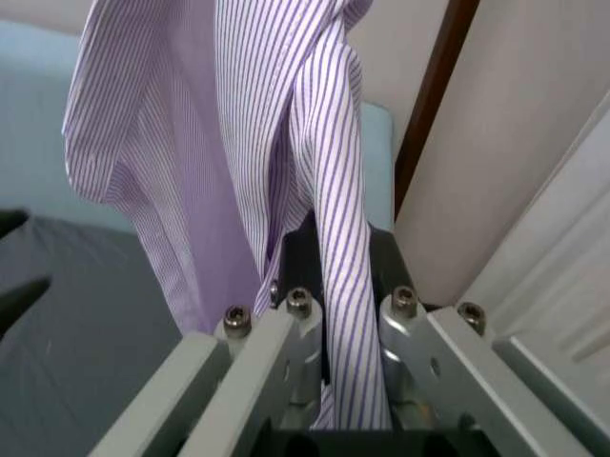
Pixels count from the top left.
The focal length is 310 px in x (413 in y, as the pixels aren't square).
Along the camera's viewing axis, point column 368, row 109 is 0.697 metres out.
